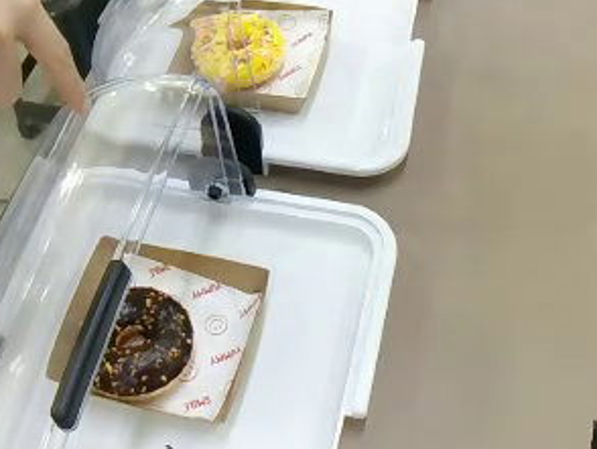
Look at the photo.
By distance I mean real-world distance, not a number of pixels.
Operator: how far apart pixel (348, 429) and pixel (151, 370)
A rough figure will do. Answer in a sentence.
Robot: Between pixel (348, 429) and pixel (151, 370), the distance is 15 cm.
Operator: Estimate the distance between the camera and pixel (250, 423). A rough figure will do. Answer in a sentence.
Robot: Pixel (250, 423) appears at a camera distance of 53 cm.
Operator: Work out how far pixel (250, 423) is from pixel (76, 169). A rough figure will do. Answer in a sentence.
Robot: The 3D distance between pixel (250, 423) and pixel (76, 169) comes to 22 cm.
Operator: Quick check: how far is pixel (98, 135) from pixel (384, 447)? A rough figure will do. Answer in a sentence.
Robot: Measured point to point, pixel (98, 135) and pixel (384, 447) are 30 cm apart.
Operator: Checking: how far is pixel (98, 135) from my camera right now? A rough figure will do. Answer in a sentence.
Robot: In this image, the depth of pixel (98, 135) is roughly 47 cm.
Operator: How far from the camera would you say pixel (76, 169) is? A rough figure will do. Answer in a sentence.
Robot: The camera is separated from pixel (76, 169) by 46 cm.
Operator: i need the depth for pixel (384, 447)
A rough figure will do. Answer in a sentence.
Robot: Along the camera's viewing axis, pixel (384, 447) is 52 cm out.
